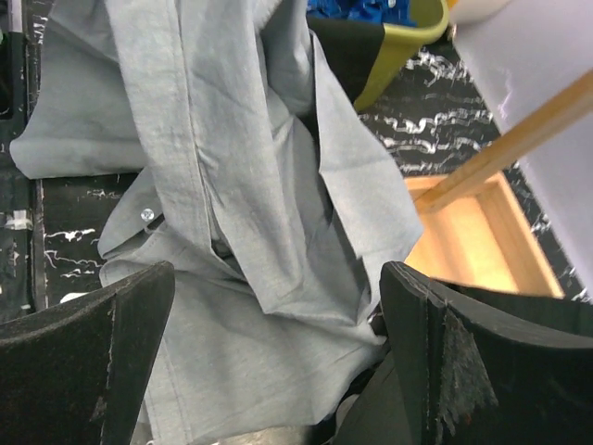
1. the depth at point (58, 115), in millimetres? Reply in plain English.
The camera sees point (58, 115) at a depth of 398 mm.
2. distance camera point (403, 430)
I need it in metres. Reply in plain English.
Looking through the camera, point (403, 430) is about 0.312 m away.
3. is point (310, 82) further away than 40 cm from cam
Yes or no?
no
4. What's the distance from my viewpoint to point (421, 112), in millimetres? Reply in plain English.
The estimated depth of point (421, 112) from the camera is 602 mm.
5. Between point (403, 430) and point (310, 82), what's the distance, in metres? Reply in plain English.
A string stretched from point (403, 430) to point (310, 82) would measure 0.305 m.
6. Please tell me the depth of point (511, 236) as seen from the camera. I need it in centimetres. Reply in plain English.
Point (511, 236) appears at a camera distance of 50.5 cm.
